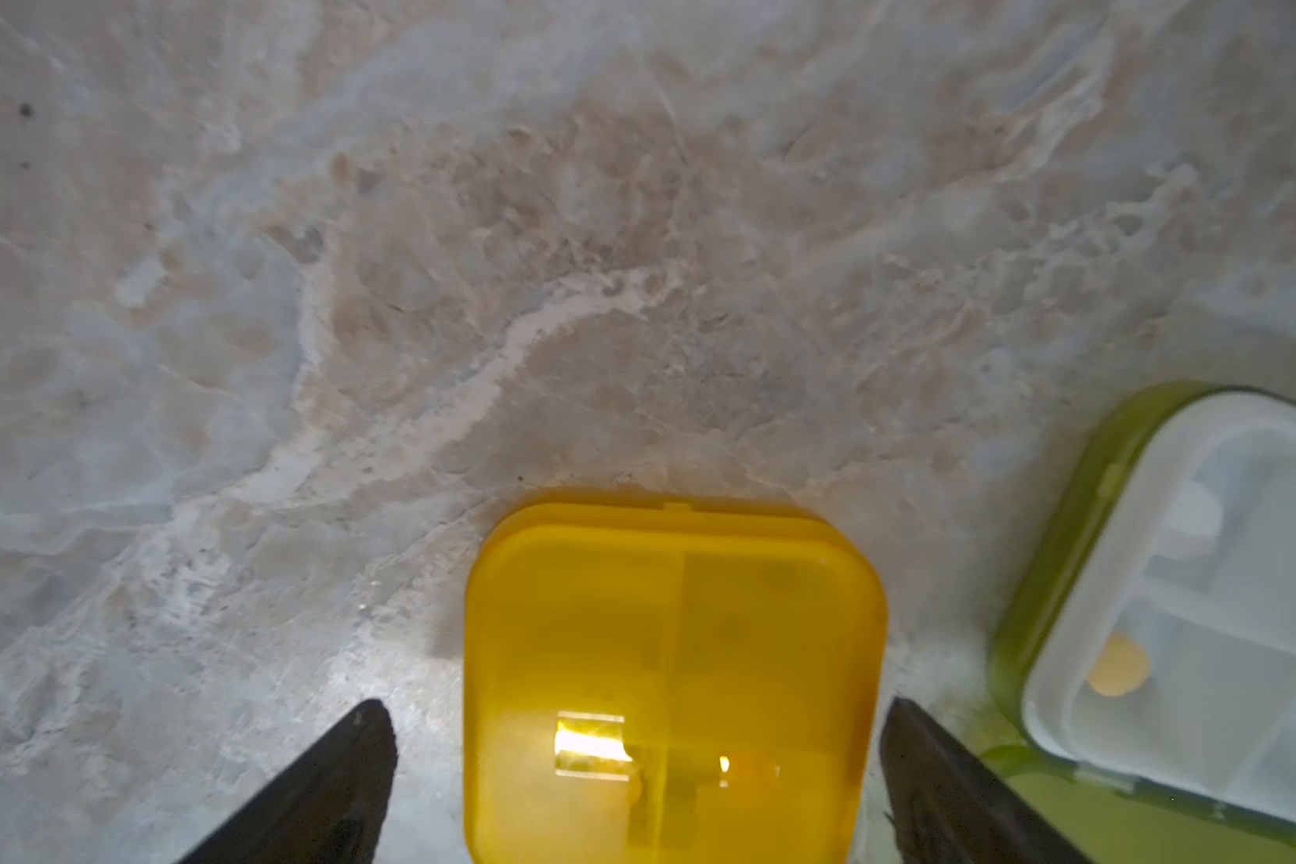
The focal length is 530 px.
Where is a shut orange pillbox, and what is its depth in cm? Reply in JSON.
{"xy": [671, 656], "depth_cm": 9.5}
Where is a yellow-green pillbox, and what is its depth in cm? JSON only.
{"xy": [1218, 616], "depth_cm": 9.5}
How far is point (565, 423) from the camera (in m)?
0.107
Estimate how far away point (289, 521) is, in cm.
11.0
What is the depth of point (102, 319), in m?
0.103
